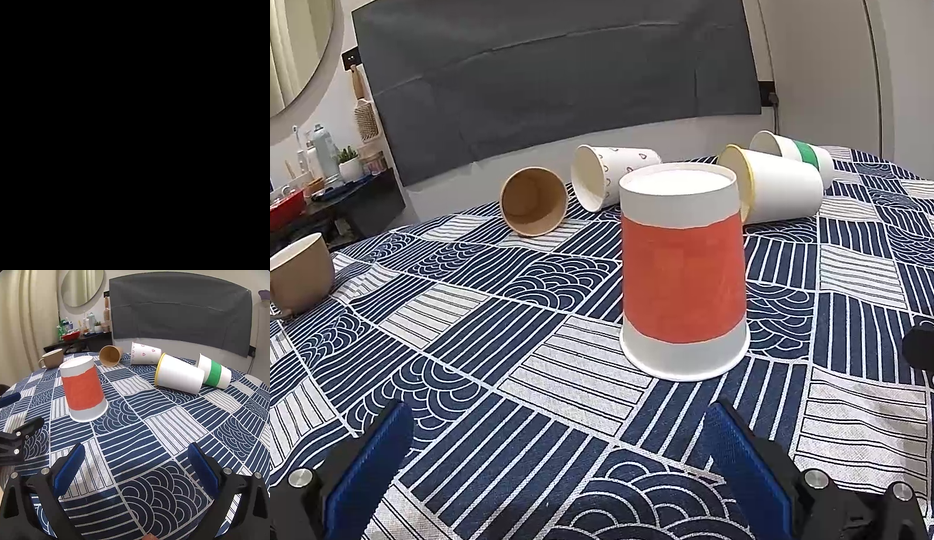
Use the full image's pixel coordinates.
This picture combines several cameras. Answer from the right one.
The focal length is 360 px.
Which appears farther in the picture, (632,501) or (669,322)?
(669,322)

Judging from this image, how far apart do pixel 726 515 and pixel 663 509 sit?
25 millimetres

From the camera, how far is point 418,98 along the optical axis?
850 mm

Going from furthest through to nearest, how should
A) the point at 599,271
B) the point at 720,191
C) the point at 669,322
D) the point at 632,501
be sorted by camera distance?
the point at 599,271 → the point at 669,322 → the point at 720,191 → the point at 632,501

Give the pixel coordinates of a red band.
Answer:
(682, 272)

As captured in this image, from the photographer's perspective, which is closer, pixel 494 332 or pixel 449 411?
pixel 449 411

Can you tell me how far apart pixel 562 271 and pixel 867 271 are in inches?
9.77

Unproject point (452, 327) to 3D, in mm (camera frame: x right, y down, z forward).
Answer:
(-107, 41, 239)

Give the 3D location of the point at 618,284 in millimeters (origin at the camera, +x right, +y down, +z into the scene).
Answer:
(12, 10, 258)

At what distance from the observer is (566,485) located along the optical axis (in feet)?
0.42

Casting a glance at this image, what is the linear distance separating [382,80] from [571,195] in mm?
812

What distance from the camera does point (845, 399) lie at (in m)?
0.14

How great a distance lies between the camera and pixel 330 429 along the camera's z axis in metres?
0.16

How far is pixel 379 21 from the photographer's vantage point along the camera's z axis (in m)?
0.71

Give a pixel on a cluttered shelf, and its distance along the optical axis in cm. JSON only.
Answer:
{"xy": [312, 207], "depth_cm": 72.4}

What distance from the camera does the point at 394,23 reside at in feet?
2.40

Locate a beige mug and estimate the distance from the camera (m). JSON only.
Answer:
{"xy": [295, 275], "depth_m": 0.283}

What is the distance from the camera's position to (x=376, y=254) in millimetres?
428

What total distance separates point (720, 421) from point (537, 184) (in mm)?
318

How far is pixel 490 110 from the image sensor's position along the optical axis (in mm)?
913
